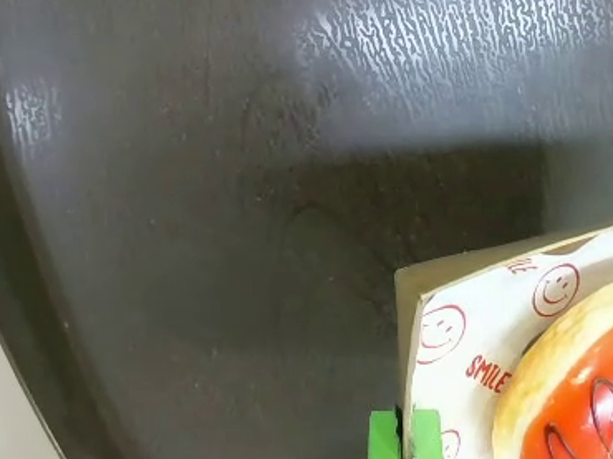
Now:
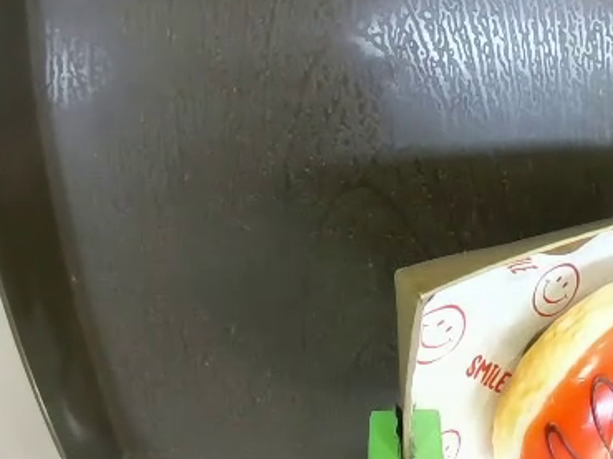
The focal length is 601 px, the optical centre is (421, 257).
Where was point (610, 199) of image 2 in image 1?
[543, 190]
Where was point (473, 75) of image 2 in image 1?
[397, 91]
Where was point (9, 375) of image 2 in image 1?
[20, 419]
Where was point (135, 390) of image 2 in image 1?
[136, 416]
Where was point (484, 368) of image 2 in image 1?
moved
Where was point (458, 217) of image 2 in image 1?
[403, 222]
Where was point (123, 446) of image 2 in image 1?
out of view
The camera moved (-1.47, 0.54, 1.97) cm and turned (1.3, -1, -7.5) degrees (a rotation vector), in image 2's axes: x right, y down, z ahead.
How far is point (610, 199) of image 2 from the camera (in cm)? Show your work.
Match in image 1: (543, 190)
Lens distortion: too large to triangulate
Depth by eye ≈ 22.4 cm
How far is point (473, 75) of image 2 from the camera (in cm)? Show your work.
Match in image 1: (397, 91)
Lens distortion: small
With the camera's turn undone = (397, 91) rotated by (-1.3, 1, 7.5) degrees = (428, 105)
Shift in x = 428 - 473 = -45 px
Pixels from centre = 428 - 421 = 7 px
Depth = (focal length · move right - pixels from centre · move ahead) / shift = (601 · (-1.47) - 7 · 1.97) / (-45) = (-883.47 - 13.79) / (-45) = -897.26 / (-45) = 19.9 cm
